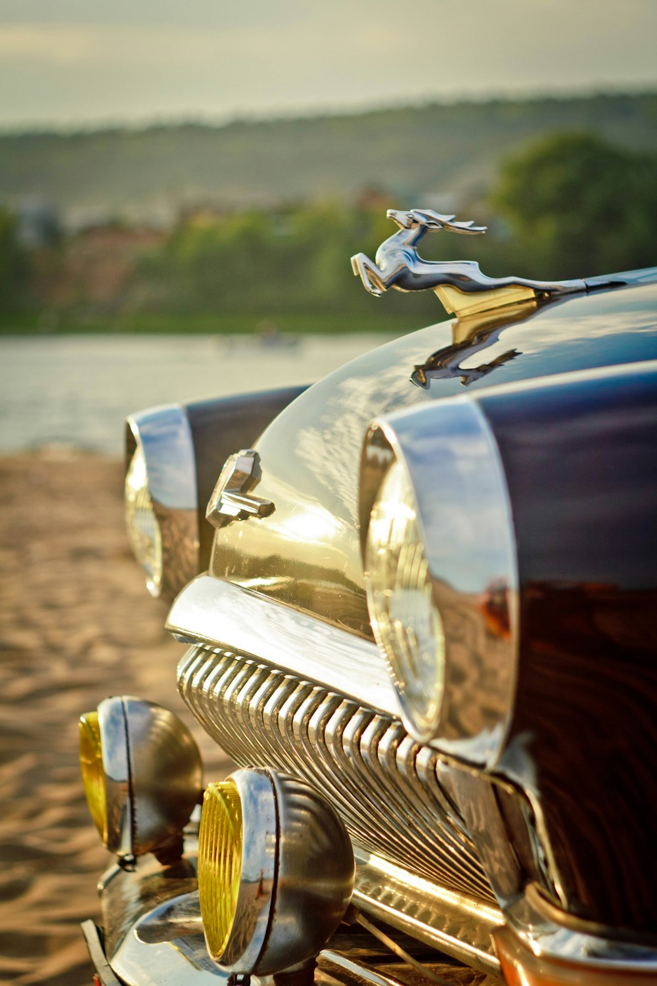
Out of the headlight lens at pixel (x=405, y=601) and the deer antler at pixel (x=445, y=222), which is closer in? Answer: headlight lens
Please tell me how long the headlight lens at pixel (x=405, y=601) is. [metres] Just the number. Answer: 0.17
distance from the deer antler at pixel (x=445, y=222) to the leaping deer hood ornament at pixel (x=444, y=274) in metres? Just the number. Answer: 0.06
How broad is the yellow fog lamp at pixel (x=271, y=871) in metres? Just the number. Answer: 0.14
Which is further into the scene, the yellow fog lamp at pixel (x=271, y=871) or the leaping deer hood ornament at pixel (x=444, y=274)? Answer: leaping deer hood ornament
